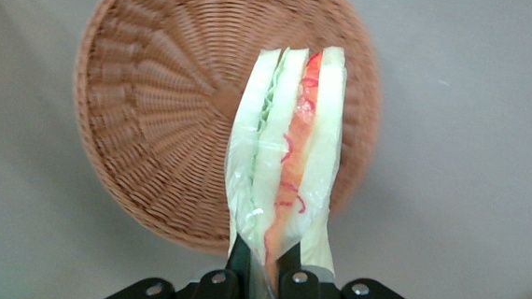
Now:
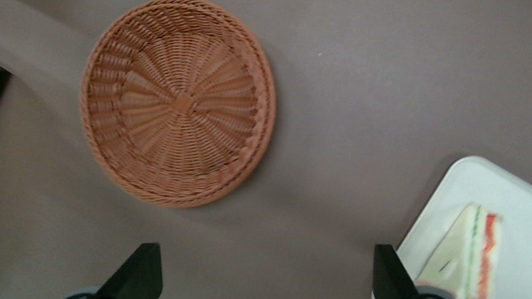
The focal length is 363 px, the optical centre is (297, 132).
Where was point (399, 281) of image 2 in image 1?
on the gripper
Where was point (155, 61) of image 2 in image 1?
[200, 27]
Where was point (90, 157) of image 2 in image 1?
[78, 133]
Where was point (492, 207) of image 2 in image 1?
out of view
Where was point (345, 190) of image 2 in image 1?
[419, 273]
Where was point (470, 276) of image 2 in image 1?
out of view
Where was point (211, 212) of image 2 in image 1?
hidden
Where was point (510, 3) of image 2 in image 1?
out of view
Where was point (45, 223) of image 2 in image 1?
[2, 201]
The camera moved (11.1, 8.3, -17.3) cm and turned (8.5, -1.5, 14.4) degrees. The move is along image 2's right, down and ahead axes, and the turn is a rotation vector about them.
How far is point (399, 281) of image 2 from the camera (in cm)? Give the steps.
Match in image 1: it moves with the camera, so can't triangulate
Depth ≈ 11.7 cm
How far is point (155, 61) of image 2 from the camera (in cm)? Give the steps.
Match in image 1: (200, 27)
Lens distortion: small
Corrected for the turn = (200, 27) rotated by (-8.5, 1.5, -14.4) degrees = (197, 108)
Shift in y = 108 − 61 = 47 px
Pixels from centre = 108 − 132 = -24 px
Depth = (focal length × move down − pixels from centre × move ahead) / shift = (363 × 8.3 − (-24) × (-17.3)) / 47 = (3012.9 − 415.2) / 47 = 2597.7 / 47 = 55.3 cm
